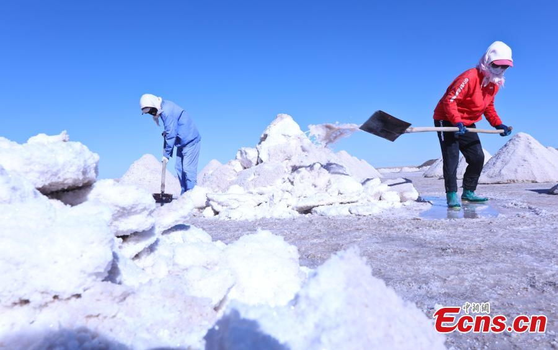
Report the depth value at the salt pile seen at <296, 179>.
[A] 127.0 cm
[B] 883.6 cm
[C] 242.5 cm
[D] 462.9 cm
D
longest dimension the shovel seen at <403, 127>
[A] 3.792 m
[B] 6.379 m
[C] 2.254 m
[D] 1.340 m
D
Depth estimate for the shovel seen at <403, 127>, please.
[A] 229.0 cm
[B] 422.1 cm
B
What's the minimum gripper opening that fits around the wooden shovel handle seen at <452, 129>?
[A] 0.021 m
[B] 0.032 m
B
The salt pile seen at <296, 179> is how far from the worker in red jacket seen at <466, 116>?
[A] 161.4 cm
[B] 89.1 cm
A
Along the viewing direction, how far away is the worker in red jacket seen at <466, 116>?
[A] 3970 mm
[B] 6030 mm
A
